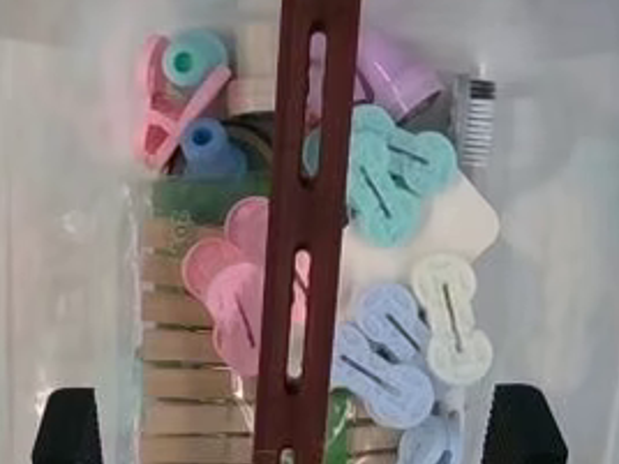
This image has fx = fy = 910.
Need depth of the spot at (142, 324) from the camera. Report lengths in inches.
14.6 in.
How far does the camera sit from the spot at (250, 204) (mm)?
366 mm.
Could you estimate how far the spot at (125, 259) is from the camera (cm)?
37.9 cm.
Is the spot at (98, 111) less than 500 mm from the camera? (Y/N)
Y.
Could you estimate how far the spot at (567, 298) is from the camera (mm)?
387 mm.
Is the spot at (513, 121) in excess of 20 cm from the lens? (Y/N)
Y.
